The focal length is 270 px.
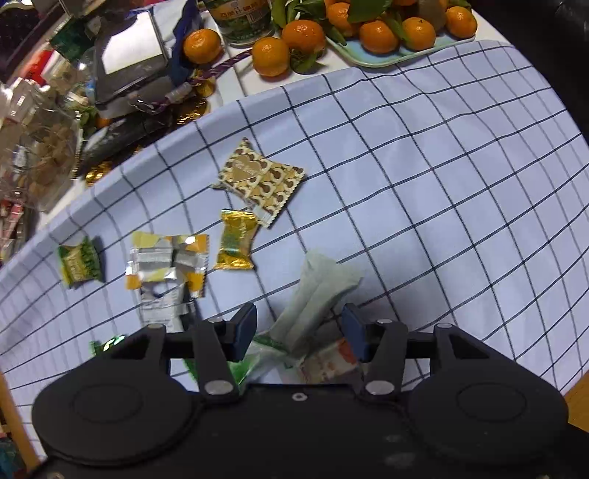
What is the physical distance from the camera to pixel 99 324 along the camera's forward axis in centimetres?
22.1

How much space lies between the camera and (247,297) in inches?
8.08

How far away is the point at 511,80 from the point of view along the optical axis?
206 mm

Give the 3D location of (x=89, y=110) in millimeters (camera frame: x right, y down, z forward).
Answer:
(-262, -161, 235)

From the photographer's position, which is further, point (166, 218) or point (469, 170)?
point (166, 218)

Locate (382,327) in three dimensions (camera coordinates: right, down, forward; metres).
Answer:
(0.029, 0.030, 0.090)

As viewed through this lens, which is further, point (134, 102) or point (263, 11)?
point (263, 11)

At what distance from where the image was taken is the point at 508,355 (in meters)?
0.162

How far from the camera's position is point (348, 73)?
227mm

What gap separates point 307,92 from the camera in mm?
223

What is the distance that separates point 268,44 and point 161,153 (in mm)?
143

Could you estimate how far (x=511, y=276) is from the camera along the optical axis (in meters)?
0.175

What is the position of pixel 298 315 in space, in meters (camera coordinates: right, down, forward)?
(-0.002, 0.050, 0.180)

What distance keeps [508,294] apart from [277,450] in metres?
0.219

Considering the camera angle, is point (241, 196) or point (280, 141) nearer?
point (241, 196)

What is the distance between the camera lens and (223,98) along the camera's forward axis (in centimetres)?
22.7

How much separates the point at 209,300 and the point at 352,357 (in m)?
0.119

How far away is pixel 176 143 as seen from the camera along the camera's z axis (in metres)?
0.212

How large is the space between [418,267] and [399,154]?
9.3 centimetres

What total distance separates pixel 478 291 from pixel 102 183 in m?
0.341

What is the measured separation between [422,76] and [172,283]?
0.301m
